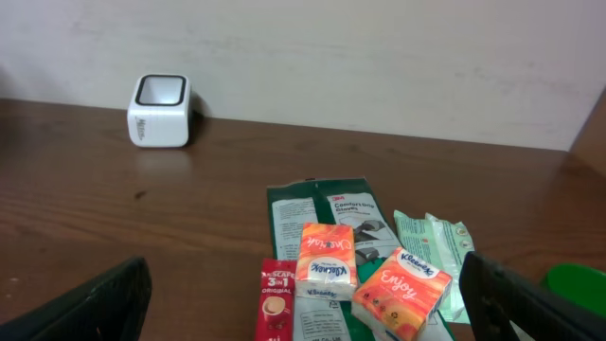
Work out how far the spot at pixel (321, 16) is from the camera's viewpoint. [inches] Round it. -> 20 in
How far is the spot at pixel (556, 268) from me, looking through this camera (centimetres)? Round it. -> 23 cm
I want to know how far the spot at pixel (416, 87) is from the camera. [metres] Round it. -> 0.57 m
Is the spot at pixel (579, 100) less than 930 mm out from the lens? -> yes
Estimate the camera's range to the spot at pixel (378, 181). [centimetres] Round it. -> 47 cm
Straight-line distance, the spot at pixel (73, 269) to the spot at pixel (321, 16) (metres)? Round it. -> 0.49 m
